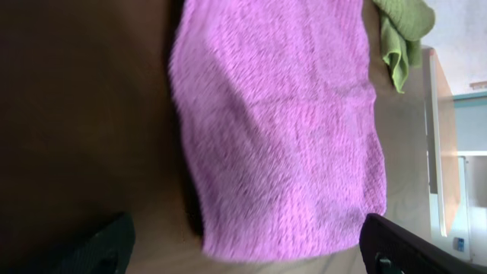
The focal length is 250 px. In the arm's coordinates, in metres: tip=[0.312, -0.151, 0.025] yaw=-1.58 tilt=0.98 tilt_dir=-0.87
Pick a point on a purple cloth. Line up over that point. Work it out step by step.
Purple cloth: pixel (275, 94)
Going straight down, the gripper lands at: (200, 215)
Gap right in the picture ≈ 0.067 m
Gap up in the picture ≈ 0.073 m
Picture right, in the arm's axes = (cos(yaw), sin(yaw)) = (cos(-1.58), sin(-1.58)) = (-0.009, -1.000)
Picture up, in the arm's axes = (-sin(yaw), cos(yaw)) = (1.000, -0.009)
Move = gap right · picture right + gap up · picture up = 0.067 · (-0.009, -1.000) + 0.073 · (1.000, -0.009) = (0.072, -0.068) m
Goal = tip + move = (0.312, -0.151) + (0.072, -0.068) = (0.384, -0.219) m
Distance to move = √(0.072² + (-0.068)²) = 0.099 m
Lined up to begin with (within 0.02 m)? 0.099 ≥ 0.02, so no
